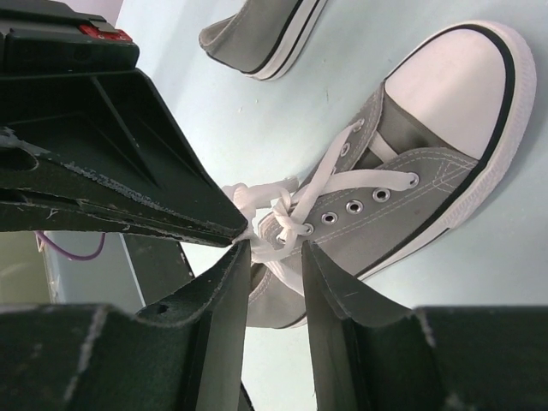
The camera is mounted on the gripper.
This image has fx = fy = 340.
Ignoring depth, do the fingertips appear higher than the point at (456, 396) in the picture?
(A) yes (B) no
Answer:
(A) yes
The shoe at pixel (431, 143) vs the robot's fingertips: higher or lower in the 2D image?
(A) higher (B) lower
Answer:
(A) higher
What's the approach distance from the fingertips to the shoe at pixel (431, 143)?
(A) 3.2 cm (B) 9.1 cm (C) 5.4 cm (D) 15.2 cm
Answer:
(C) 5.4 cm
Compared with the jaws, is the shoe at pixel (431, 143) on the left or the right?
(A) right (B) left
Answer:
(A) right
